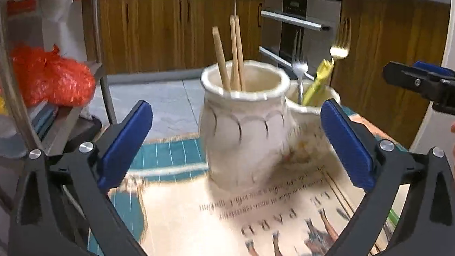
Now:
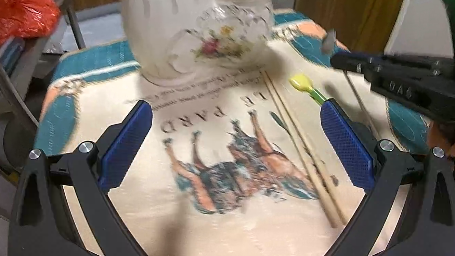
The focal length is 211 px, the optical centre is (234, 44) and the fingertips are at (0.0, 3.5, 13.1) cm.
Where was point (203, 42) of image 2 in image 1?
[282, 157]
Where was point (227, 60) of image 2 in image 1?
[295, 165]
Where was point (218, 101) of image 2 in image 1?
[291, 204]
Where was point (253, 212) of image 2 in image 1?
out of view
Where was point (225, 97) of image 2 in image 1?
[296, 199]
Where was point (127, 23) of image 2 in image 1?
[209, 141]
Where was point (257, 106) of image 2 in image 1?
[325, 205]
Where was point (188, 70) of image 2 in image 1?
[261, 178]
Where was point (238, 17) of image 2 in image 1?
[314, 133]
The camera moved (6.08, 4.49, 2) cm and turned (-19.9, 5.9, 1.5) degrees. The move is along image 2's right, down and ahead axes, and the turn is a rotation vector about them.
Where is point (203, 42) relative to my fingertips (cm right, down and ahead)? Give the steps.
Match in image 1: (282, 157)
Lens distortion: too large to triangulate
Estimated depth ≈ 20.7 cm
Right of the camera = (x - centre x) × depth / focal length = (203 - 234) × 20.7 / 211 = -3.0 cm
Down from the camera = (y - centre y) × depth / focal length = (42 - 44) × 20.7 / 211 = -0.2 cm
From the fingertips = (right, down, depth) - fingertips = (-3.0, -0.2, 20.7) - (0.0, 3.5, 13.1) = (-3.0, -3.7, 7.6) cm
Between the fingers? no
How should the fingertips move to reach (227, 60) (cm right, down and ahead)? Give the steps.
Match in image 1: (295, 165)
Lens distortion: too large to triangulate
Estimated depth ≈ 24.4 cm
Right of the camera = (x - centre x) × depth / focal length = (227 - 234) × 24.4 / 211 = -0.8 cm
Down from the camera = (y - centre y) × depth / focal length = (60 - 44) × 24.4 / 211 = 1.9 cm
From the fingertips = (right, down, depth) - fingertips = (-0.8, 1.9, 24.4) - (0.0, 3.5, 13.1) = (-0.8, -1.6, 11.3) cm
Between the fingers? no
